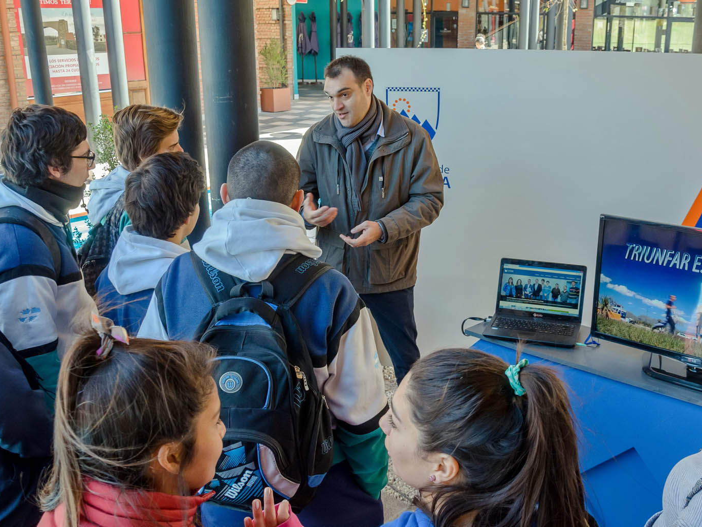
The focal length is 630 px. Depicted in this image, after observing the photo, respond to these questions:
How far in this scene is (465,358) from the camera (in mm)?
1195

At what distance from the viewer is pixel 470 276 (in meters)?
3.59

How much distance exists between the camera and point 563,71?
3075mm

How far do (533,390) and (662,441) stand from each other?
1.03 m

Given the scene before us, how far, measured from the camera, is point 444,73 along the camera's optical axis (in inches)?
132

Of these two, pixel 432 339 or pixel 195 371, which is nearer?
pixel 195 371

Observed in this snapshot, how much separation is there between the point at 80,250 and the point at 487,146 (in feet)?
6.80

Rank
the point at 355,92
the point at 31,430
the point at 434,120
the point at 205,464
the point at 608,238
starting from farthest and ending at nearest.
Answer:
the point at 434,120
the point at 355,92
the point at 608,238
the point at 31,430
the point at 205,464

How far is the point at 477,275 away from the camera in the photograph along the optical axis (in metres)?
3.57

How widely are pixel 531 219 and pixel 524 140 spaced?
43 centimetres

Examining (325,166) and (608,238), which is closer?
(608,238)

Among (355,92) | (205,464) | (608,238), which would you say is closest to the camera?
(205,464)

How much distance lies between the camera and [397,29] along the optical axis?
14.1 m

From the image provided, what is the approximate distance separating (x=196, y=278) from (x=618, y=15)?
1808 cm

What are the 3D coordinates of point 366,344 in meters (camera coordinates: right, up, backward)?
(0.04, -0.21, -1.64)

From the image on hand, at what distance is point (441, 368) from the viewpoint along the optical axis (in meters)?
1.20

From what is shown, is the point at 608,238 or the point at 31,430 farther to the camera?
the point at 608,238

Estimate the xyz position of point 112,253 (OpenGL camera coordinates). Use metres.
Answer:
(-0.74, 0.03, -2.02)

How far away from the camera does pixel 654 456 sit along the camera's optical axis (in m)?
1.84

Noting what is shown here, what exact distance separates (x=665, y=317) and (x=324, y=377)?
1.18 m

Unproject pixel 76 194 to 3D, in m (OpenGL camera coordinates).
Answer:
(-0.88, 0.22, -2.09)

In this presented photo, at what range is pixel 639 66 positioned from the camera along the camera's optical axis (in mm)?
2890

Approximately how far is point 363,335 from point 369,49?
228cm
